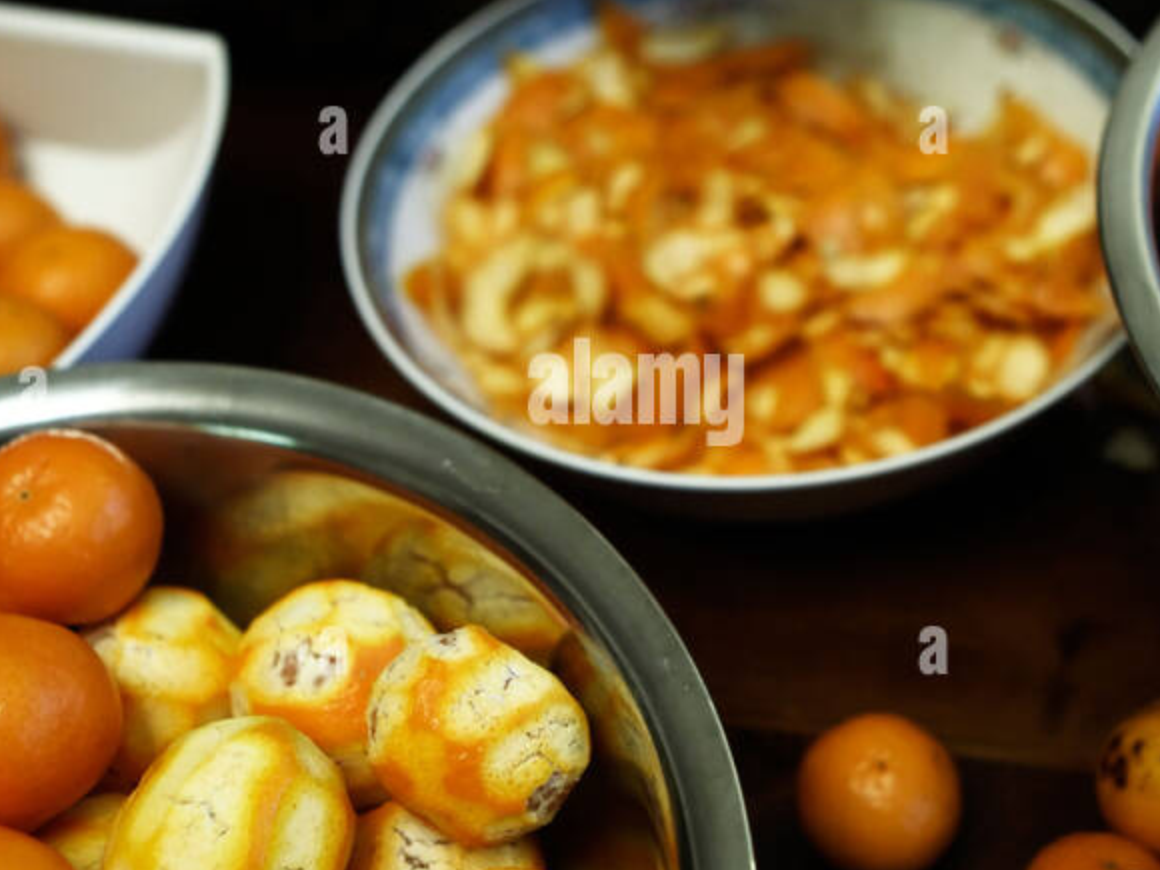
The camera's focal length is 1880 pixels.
The 3D distance between pixel (47, 567) and pixel (309, 217) comes to 24.8 cm.
The 3D distance between the bowl of orange peels seen at (747, 213) and pixel (831, 117) comes to 4.7 cm.
The z-distance from the camera to the bowl of orange peels seen at (747, 213) is 57.8 cm.
The depth of pixel (1097, 465) is 51.6 cm.
